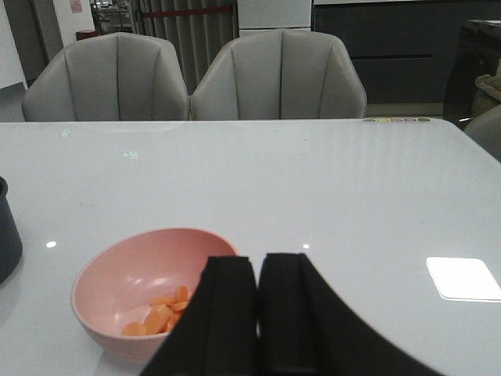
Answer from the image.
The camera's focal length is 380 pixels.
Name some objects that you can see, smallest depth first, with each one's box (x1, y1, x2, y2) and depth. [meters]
orange carrot slice: [121, 321, 147, 336], 0.333 m
orange carrot slice: [143, 310, 166, 335], 0.338 m
orange carrot slice: [171, 301, 189, 313], 0.353 m
pink bowl: [71, 228, 236, 363], 0.358 m
orange carrot slice: [151, 295, 177, 306], 0.366 m
orange carrot slice: [175, 285, 189, 302], 0.368 m
white square coaster: [427, 257, 501, 302], 0.385 m
gray chair: [190, 29, 366, 120], 1.106 m
gray chair: [22, 33, 189, 121], 1.143 m

